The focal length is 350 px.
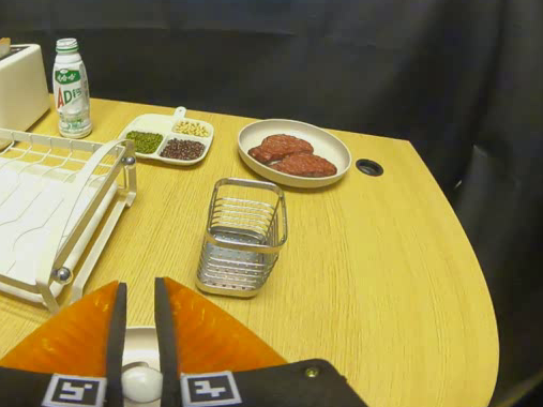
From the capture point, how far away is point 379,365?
0.31m

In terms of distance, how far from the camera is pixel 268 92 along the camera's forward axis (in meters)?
0.76

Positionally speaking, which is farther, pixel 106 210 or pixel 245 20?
pixel 245 20

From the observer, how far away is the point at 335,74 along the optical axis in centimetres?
74.0

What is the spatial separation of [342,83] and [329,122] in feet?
0.37

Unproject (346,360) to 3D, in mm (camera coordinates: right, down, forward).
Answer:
(89, 177, 312)

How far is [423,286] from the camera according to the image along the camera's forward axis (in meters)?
0.41

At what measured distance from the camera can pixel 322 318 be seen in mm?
351

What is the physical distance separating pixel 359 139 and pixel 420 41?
318 millimetres

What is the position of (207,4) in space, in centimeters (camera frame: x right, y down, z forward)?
(-10.3, -46.5, 60.8)

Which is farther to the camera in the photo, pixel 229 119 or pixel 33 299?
pixel 229 119

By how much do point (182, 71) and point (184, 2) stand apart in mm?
177

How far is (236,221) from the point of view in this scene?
1.295 ft

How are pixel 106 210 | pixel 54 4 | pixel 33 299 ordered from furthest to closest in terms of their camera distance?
1. pixel 54 4
2. pixel 106 210
3. pixel 33 299

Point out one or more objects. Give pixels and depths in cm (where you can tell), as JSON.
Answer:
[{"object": "table", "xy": [382, 282], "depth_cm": 40.7}, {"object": "bottle", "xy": [71, 89], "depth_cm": 45.7}, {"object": "wire basket", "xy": [243, 239]}, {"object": "divided dish", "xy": [168, 137], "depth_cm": 56.3}]

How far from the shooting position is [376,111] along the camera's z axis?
805 millimetres

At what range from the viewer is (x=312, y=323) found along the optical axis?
0.34 meters

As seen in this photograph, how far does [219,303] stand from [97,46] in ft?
2.21
